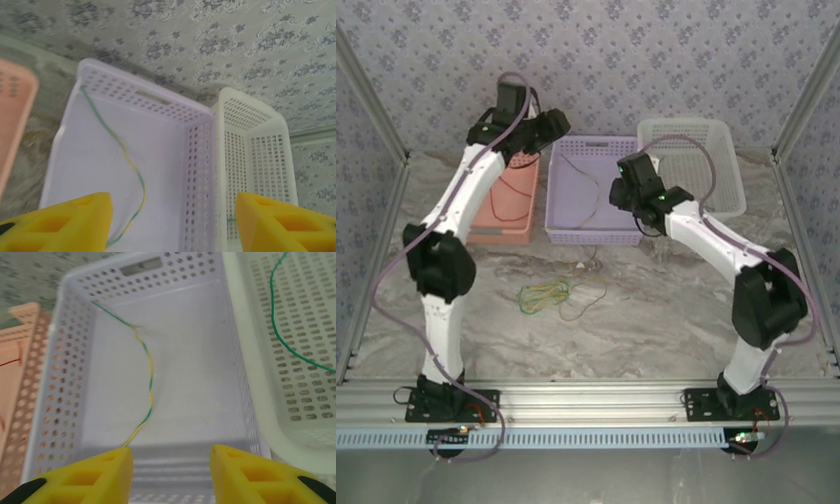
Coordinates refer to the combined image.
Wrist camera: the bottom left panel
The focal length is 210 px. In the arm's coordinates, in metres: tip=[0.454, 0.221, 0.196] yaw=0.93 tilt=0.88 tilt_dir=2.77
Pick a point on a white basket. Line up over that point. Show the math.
White basket: at (315, 304)
Where the gripper would land: (215, 460)
Error right in the image ≈ 0.153 m
Error up in the image ≈ 0.189 m
Image right, in the arm's axes = (cos(yaw), sin(yaw)) = (cos(0.93), sin(0.93)) = (0.598, 0.802)
Image up, in the arm's axes = (-sin(yaw), cos(yaw)) = (-0.802, 0.598)
Move = error right · image right + error up · image up = 0.153 · (0.598, 0.802) + 0.189 · (-0.802, 0.598) = (-0.060, 0.236) m
Goal = tip + move = (0.454, 0.221) + (-0.060, 0.236) = (0.394, 0.457) m
Length of the move = √((-0.060)² + 0.236²) = 0.244 m
Lined up before the move (within 0.02 m)? 0.244 ≥ 0.02, so no
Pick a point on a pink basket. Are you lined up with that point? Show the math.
Pink basket: at (26, 409)
Where the gripper would land: (215, 460)
Error right in the image ≈ -0.243 m
Error up in the image ≈ 0.070 m
Image right, in the arm's axes = (cos(yaw), sin(yaw)) = (cos(0.93), sin(0.93)) = (0.598, 0.802)
Image up, in the arm's axes = (-sin(yaw), cos(yaw)) = (-0.802, 0.598)
Move = error right · image right + error up · image up = -0.243 · (0.598, 0.802) + 0.070 · (-0.802, 0.598) = (-0.201, -0.153) m
Goal = tip + move = (0.454, 0.221) + (-0.201, -0.153) = (0.253, 0.068) m
Length of the move = √((-0.201)² + (-0.153)²) = 0.253 m
Lined up (within 0.02 m)? 0.253 ≥ 0.02, so no
